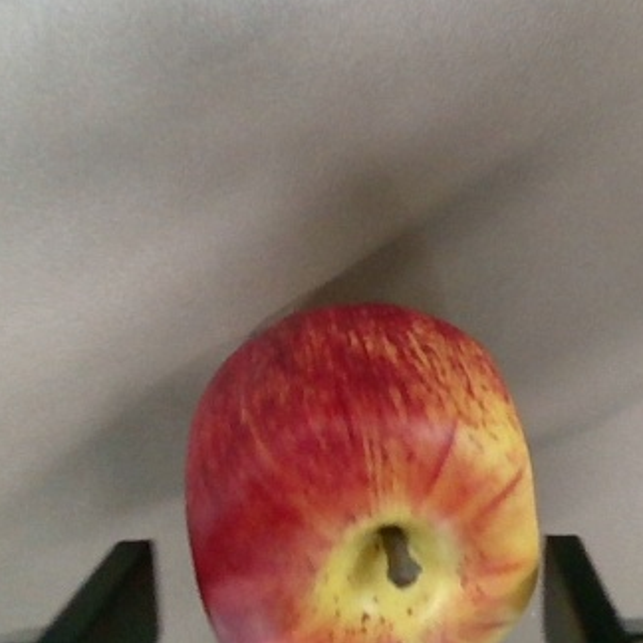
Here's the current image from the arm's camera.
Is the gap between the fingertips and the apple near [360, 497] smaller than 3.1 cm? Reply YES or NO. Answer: NO
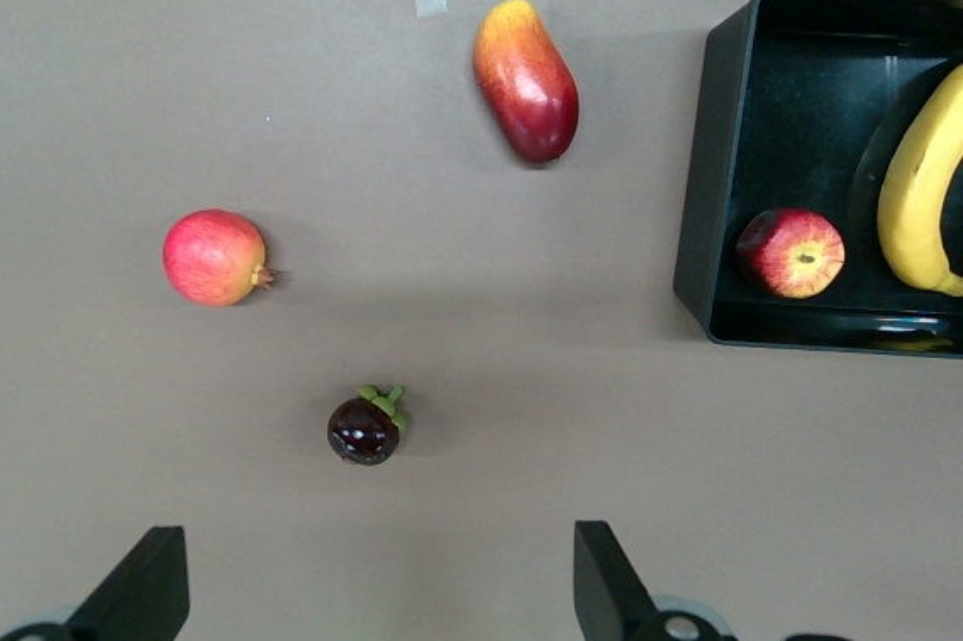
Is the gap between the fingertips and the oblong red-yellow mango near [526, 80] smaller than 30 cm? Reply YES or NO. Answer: NO
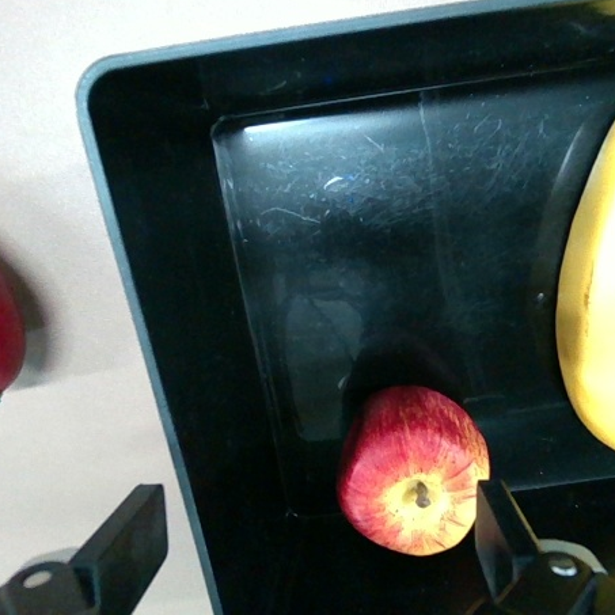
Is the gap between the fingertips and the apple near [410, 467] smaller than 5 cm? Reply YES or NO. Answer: NO
